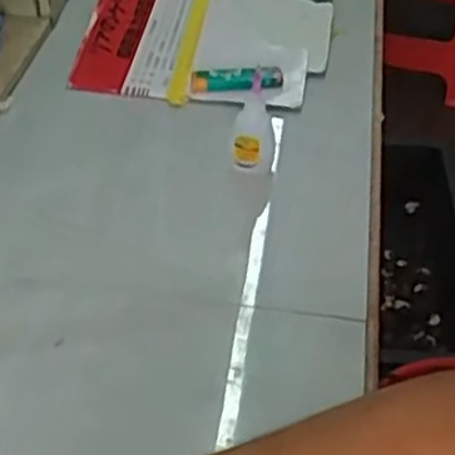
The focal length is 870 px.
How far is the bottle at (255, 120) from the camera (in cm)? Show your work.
Edge pixels: (257, 69), (257, 173)
Real size: about 7.9 cm
Size in the image = 173 - 69 = 104 px
Distance = focal length * real size / size in the image = 870 * 7.9 / 104 = 66.1 cm
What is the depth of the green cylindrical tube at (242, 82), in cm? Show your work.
Edge pixels: (190, 83), (283, 77)
Real size: about 8.1 cm
Size in the image = sqrt((283 - 190)^2 + (83 - 77)^2) = 93 px
Distance = focal length * real size / size in the image = 870 * 8.1 / 93 = 75.8 cm
